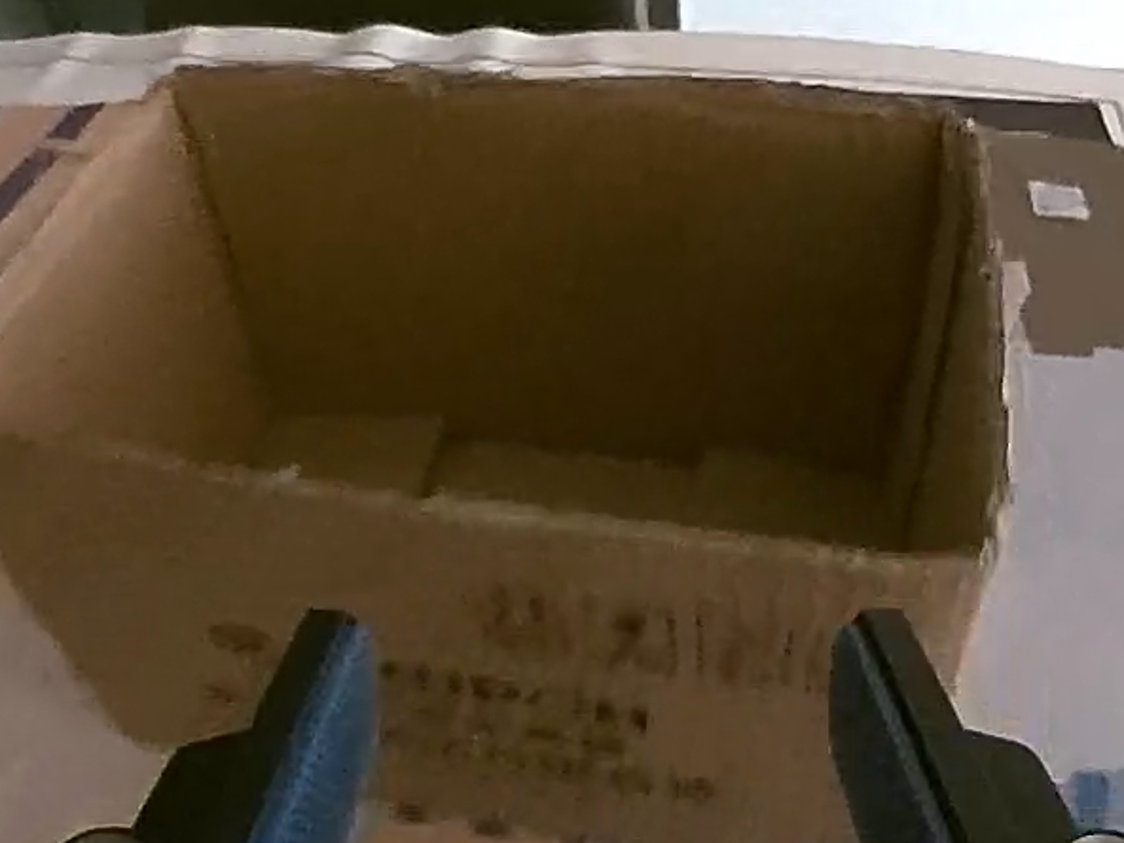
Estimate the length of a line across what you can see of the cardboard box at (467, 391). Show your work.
Actual span ≈ 19.8 cm
Edges: (413, 807), (508, 78)
Span in the image = √((508 − 413)² + (807 − 78)²) = 735 px
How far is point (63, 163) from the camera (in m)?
0.599
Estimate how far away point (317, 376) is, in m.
0.399
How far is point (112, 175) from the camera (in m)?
0.303
